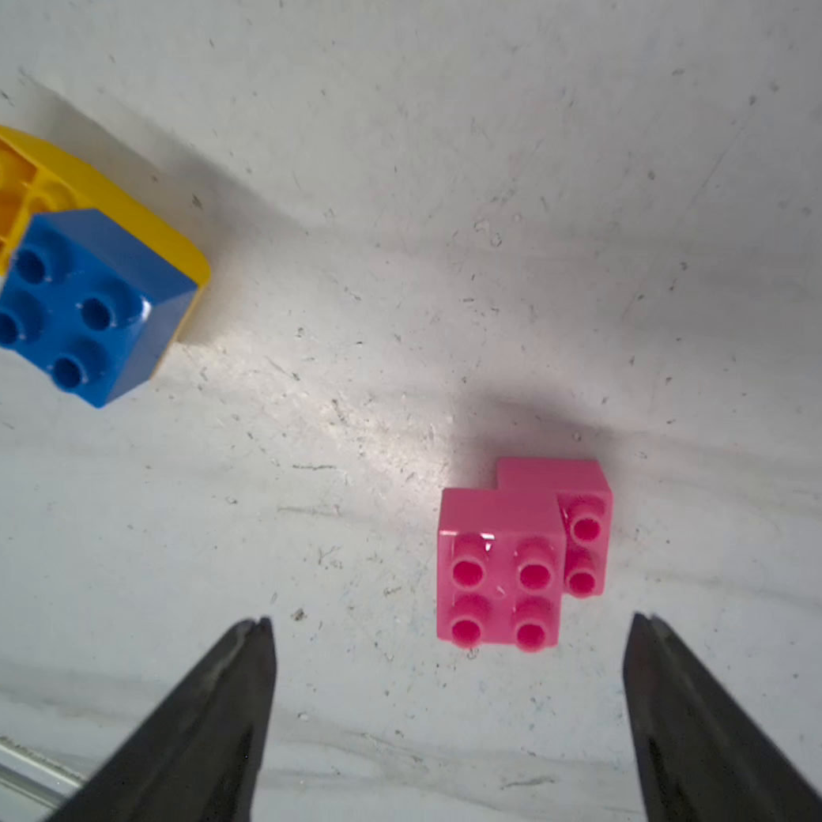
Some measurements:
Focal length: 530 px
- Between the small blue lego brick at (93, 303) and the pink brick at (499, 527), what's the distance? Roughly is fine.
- Approximately 11 centimetres
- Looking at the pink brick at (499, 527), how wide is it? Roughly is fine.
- Approximately 3 centimetres
